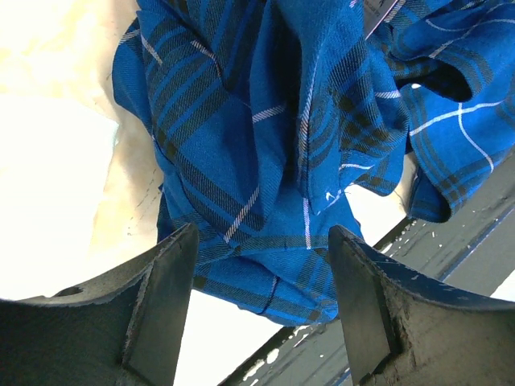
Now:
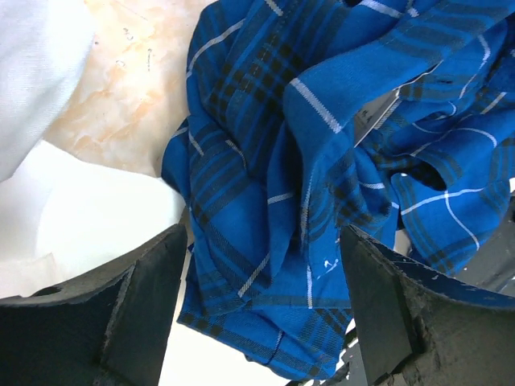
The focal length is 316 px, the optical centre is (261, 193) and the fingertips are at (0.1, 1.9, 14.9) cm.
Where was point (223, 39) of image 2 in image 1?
out of view
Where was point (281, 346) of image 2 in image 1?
[276, 293]
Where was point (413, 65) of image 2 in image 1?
out of view
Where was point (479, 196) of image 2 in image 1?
[496, 111]
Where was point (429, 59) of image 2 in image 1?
out of view
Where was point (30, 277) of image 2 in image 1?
out of view
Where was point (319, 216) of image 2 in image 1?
[321, 134]
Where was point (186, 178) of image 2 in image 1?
[144, 98]
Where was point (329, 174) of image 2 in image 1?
[333, 76]
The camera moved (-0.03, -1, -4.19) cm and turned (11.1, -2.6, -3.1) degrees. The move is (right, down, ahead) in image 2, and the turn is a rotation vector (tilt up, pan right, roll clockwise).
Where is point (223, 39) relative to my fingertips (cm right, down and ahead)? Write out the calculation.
In image 1: out of view, so can't triangulate
Estimated depth ≈ 20.1 cm
Right of the camera = (x − centre x) × depth / focal length = (223 − 261) × 20.1 / 316 = -2.4 cm
Down from the camera = (y − centre y) × depth / focal length = (39 − 193) × 20.1 / 316 = -9.8 cm
From the fingertips = (right, down, depth) − fingertips = (-2.4, -9.8, 20.1) − (0.1, 1.9, 14.9) = (-2.5, -11.7, 5.2) cm
Would closing now pinch that exact spot? no
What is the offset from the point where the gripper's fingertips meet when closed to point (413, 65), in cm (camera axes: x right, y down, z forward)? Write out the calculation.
In image 1: out of view, so can't triangulate
Estimated depth ≈ 13.0 cm
Right of the camera = (x − centre x) × depth / focal length = (413 − 261) × 13.0 / 316 = 6.3 cm
Down from the camera = (y − centre y) × depth / focal length = (65 − 193) × 13.0 / 316 = -5.3 cm
From the fingertips = (right, down, depth) − fingertips = (6.3, -5.3, 13.0) − (0.1, 1.9, 14.9) = (6.2, -7.2, -1.9) cm
Would closing now pinch that exact spot? no
